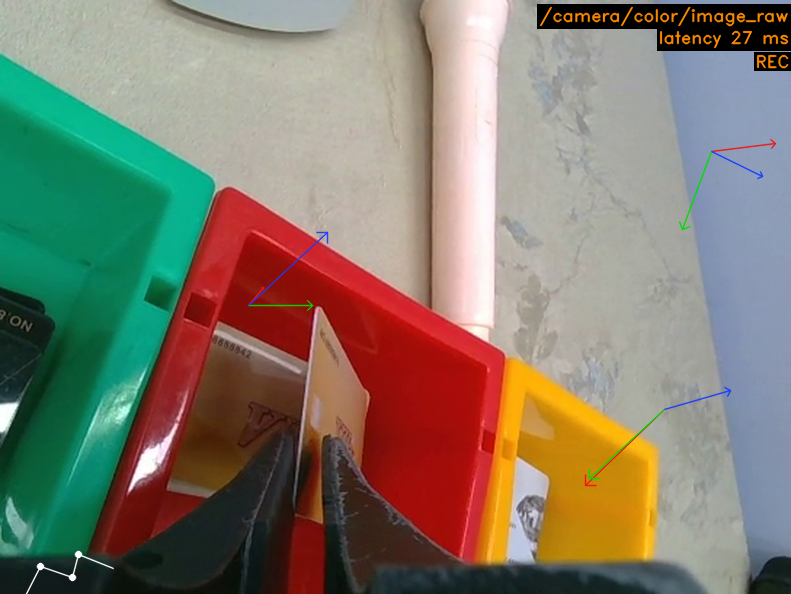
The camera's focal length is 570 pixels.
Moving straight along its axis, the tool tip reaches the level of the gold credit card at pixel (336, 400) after 2.7 centimetres.
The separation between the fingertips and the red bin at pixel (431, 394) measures 7.8 centimetres.
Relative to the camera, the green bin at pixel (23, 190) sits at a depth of 15.2 centimetres.
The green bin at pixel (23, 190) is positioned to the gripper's left.
